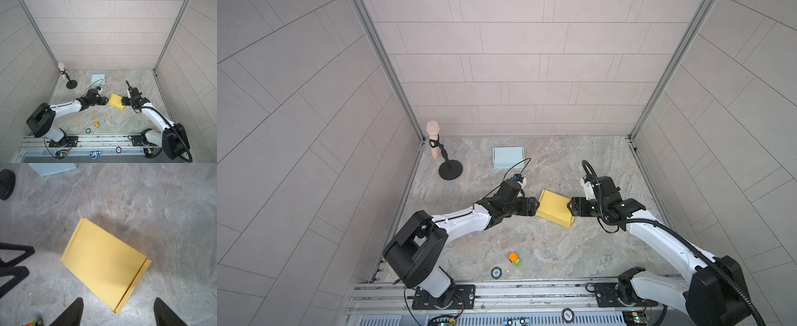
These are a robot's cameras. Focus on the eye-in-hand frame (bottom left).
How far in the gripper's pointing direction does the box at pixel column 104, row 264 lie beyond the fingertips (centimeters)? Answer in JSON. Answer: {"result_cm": 7.6}
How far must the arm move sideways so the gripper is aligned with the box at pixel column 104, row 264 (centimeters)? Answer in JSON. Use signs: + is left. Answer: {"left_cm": 2.1}
